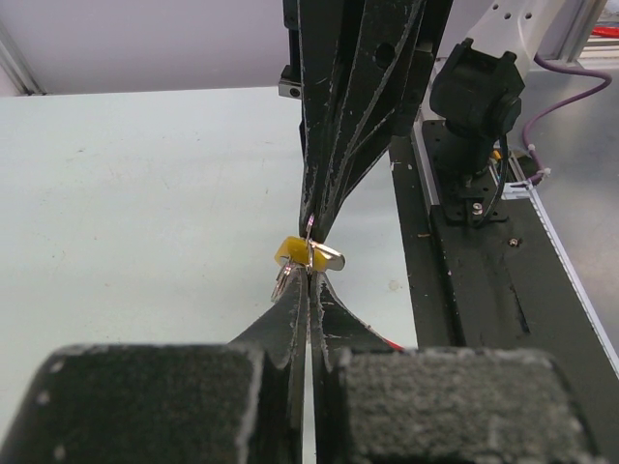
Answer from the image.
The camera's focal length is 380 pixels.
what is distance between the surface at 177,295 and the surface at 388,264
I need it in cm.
23 cm
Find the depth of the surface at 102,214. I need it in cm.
48 cm
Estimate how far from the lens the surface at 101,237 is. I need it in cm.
45 cm
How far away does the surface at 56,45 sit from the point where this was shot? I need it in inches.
27 in
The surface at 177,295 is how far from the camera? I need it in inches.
16 in
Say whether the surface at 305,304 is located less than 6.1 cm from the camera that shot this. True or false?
False
